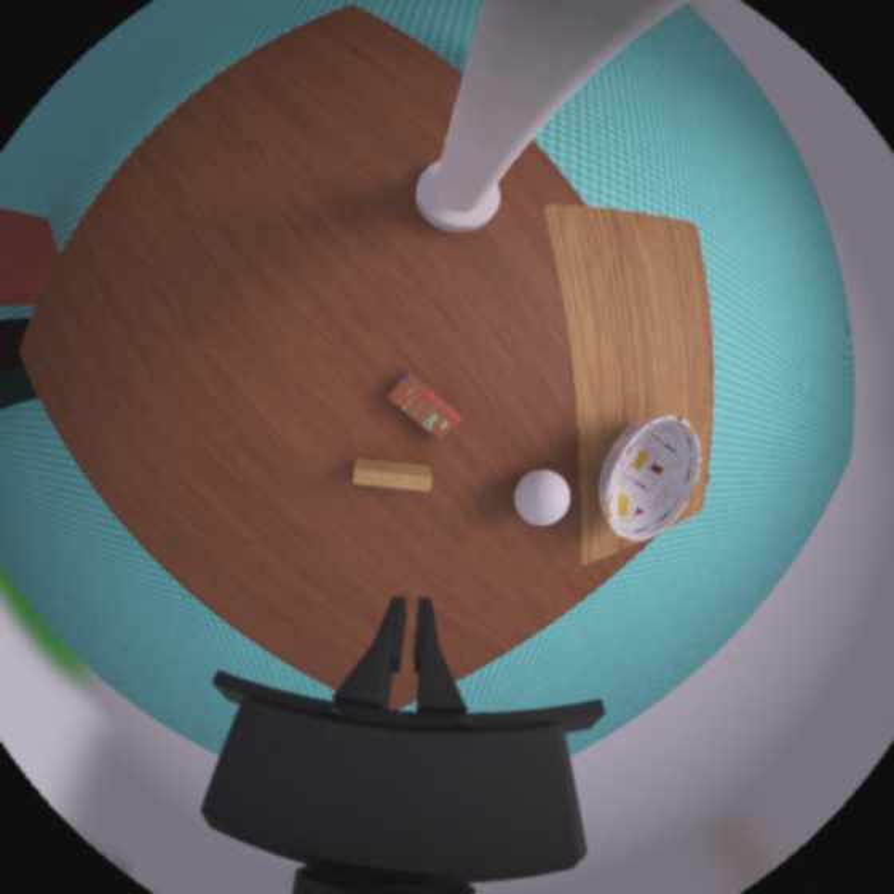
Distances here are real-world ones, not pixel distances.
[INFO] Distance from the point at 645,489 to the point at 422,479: 33.9 centimetres
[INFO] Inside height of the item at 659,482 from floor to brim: 6.4 centimetres
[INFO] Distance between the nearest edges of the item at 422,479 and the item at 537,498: 10.4 centimetres
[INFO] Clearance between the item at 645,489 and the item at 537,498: 4.3 centimetres
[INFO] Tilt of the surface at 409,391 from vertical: 90 degrees
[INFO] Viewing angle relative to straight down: 19 degrees
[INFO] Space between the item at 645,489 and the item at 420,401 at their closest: 18.4 centimetres
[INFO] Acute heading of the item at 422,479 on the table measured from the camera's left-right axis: 9 degrees
